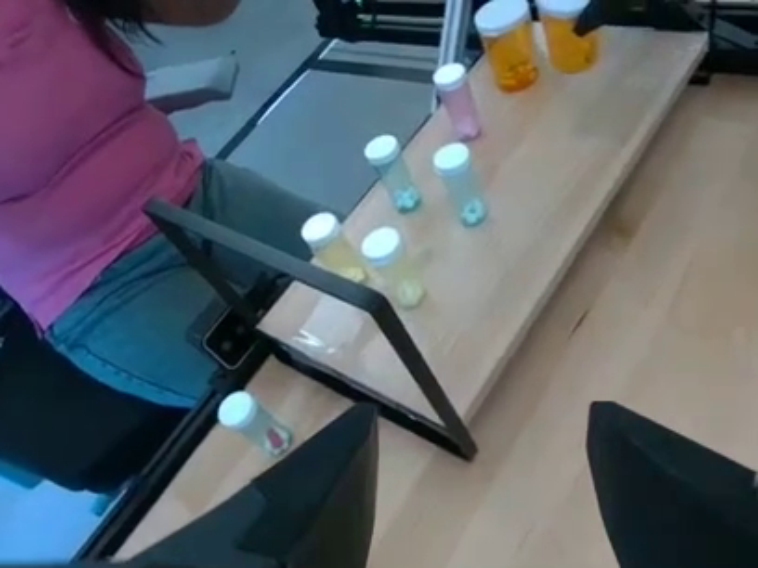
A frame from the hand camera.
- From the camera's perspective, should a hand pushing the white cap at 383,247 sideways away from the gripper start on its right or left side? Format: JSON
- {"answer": "right"}
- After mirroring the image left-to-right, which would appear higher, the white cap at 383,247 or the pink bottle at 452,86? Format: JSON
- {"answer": "the pink bottle"}
